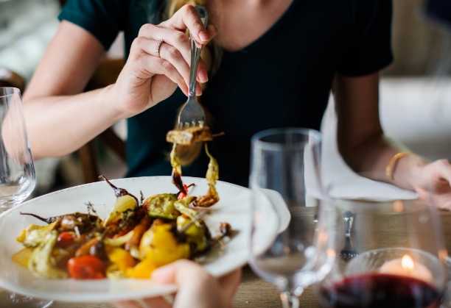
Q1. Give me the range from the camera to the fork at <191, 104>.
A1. 946 mm

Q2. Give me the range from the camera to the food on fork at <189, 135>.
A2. 891 mm

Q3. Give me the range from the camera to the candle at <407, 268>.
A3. 728 mm

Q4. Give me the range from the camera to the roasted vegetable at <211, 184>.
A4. 929 mm

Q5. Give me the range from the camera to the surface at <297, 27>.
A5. 1317 mm

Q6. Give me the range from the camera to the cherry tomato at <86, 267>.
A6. 782 mm

